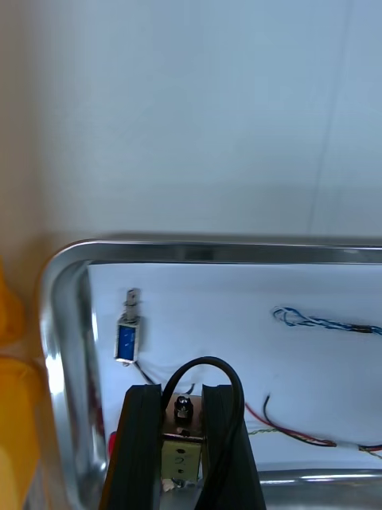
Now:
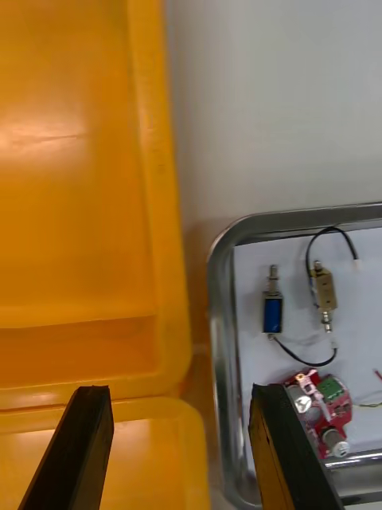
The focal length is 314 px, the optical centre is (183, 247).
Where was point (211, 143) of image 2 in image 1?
[60, 143]
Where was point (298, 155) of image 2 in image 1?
[167, 171]
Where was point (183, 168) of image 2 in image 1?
[27, 169]
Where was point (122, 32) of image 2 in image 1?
out of view
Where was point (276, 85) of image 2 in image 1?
[142, 83]
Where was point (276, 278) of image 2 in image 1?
[134, 304]
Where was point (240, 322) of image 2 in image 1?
[97, 342]
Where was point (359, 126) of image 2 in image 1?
[242, 145]
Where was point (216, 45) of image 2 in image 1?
[65, 21]
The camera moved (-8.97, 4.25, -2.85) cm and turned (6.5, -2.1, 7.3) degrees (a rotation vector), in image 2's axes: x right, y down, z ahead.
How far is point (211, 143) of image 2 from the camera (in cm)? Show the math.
Same point in image 1: (60, 143)
Lens distortion: small
With the camera's turn undone = (60, 143) rotated by (-6.5, 2.1, -7.3) degrees = (67, 197)
Parallax in x = 67 − 211 = -144 px
Pixels from centre = 67 − 183 = -116 px
Depth = (focal length × move right − pixels from centre × move ahead) ÷ parallax = (314 × (-8.97) − (-116) × (-2.85)) ÷ (-144) = (-2816.58 − 330.6) ÷ (-144) = -3147.18 ÷ (-144) = 21.9 cm
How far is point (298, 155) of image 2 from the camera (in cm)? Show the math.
Same point in image 1: (167, 171)
Lens distortion: small
With the camera's turn undone = (167, 171) rotated by (-6.5, 2.1, -7.3) degrees = (172, 210)
Parallax in x = 172 − 298 = -126 px
Pixels from centre = 172 − 183 = -11 px
Depth = (focal length × move right − pixels from centre × move ahead) ÷ parallax = (314 × (-8.97) − (-11) × (-2.85)) ÷ (-126) = (-2816.58 − 31.35) ÷ (-126) = -2847.93 ÷ (-126) = 22.6 cm
